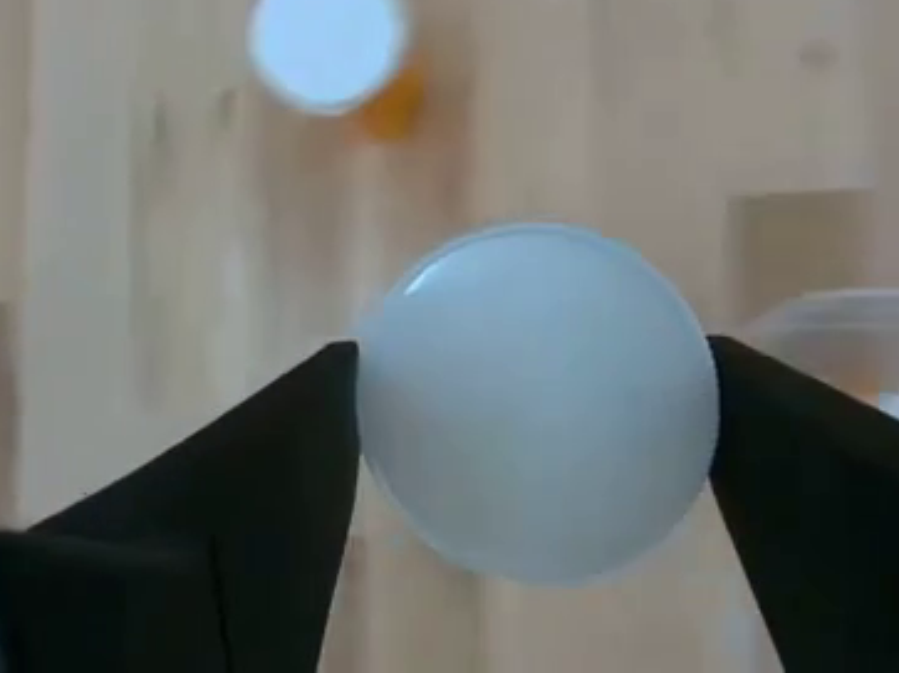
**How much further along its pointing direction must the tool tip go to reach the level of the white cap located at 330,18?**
145 millimeters

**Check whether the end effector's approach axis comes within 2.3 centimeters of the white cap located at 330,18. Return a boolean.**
False

